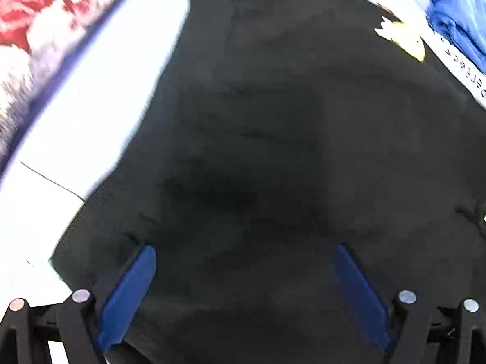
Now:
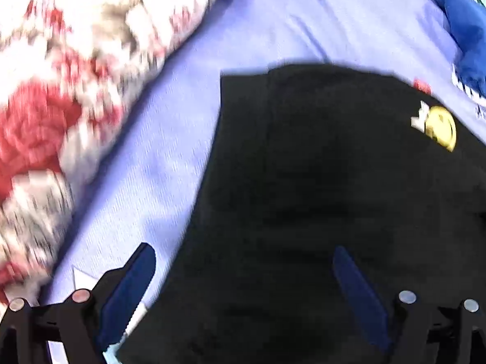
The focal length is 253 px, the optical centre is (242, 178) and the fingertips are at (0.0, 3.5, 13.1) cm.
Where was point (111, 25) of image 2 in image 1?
out of view
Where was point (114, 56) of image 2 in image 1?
out of view
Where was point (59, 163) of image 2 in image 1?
[27, 39]
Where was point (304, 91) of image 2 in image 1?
out of view
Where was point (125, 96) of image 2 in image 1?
out of view
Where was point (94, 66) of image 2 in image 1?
out of view
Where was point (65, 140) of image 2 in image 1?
[38, 17]
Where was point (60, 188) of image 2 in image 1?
[23, 67]
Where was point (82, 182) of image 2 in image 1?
[45, 74]
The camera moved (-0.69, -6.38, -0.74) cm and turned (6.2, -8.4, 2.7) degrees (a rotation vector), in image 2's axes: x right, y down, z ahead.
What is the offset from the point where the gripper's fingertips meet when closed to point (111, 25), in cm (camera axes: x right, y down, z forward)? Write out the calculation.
In image 1: out of view, so can't triangulate
Depth by eye ≈ 13.9 cm
Right of the camera ≈ -9.5 cm
Down from the camera ≈ -11.1 cm
From the fingertips = (right, down, depth) - fingertips = (-9.5, -11.1, 13.9) - (0.0, 3.5, 13.1) = (-9.5, -14.6, 0.8) cm
Between the fingers? no
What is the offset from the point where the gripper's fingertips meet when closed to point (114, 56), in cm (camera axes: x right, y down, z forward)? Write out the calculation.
In image 1: out of view, so can't triangulate
Depth by eye ≈ 15.1 cm
Right of the camera ≈ -9.3 cm
Down from the camera ≈ -8.9 cm
From the fingertips = (right, down, depth) - fingertips = (-9.3, -8.9, 15.1) - (0.0, 3.5, 13.1) = (-9.3, -12.4, 2.0) cm
Between the fingers? no
